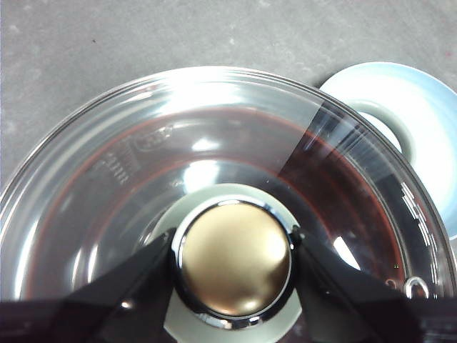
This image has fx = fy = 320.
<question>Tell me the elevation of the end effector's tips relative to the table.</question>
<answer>roughly 18.1 cm</answer>
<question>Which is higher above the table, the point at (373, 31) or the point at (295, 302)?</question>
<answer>the point at (295, 302)</answer>
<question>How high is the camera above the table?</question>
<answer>roughly 31.4 cm</answer>
